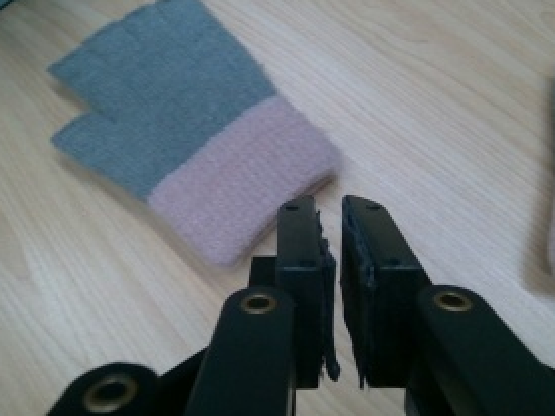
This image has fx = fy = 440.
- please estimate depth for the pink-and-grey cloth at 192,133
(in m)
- The depth is 0.212 m.
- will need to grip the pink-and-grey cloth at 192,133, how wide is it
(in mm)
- About 93 mm across.
